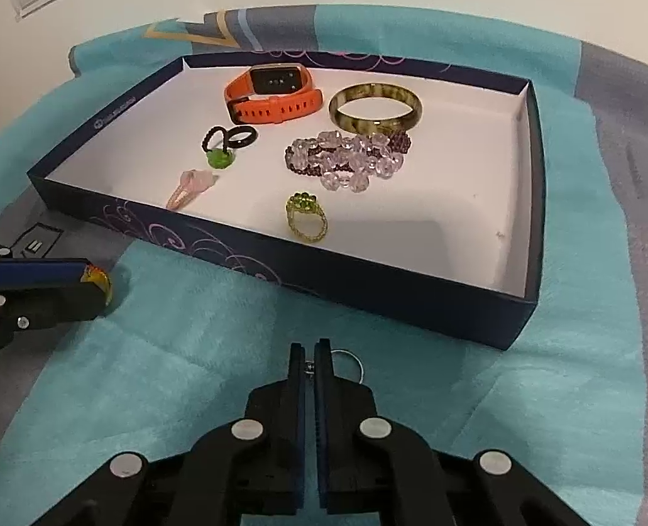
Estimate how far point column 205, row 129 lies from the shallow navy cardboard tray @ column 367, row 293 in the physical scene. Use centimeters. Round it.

About 19 centimetres.

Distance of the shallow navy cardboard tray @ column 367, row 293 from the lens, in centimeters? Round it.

14 centimetres.

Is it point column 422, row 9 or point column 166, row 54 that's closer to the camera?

That's point column 422, row 9.

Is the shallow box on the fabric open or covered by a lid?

The box is open, with no lid covering it.

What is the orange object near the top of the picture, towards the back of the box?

A smartwatch or fitness band

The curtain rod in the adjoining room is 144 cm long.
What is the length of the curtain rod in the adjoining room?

144 cm

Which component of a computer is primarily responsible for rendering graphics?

The graphics processing unit (GPU)

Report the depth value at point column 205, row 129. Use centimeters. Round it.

Estimated at 26 centimetres.

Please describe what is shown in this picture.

A robotic gripper holds a small ring in front of a box of jewellery and accessories resting on a teal and grey fabric, with part of another dark device visible at the left.

